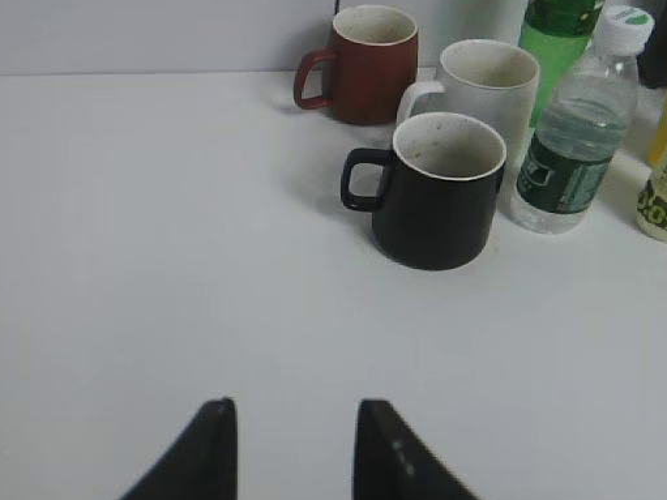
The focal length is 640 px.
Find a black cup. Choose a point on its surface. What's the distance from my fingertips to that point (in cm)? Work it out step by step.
Where the fingertips would meet: at (295, 463), depth ~ 12.0 cm
Black cup: at (432, 208), depth ~ 44.6 cm
Forward = object depth - fingertip depth = 44.6 - 12.0 = 32.6 cm
Right of the fingertips ~ 10.3 cm
Down from the fingertips ~ -8.1 cm
Total distance = sqrt(forward**2 + right**2 + down**2) = sqrt(32.6**2 + 10.3**2 + (-8.1)**2) = 35.1 cm
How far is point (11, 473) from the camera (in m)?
0.371
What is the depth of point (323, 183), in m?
0.554
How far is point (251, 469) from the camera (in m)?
0.374
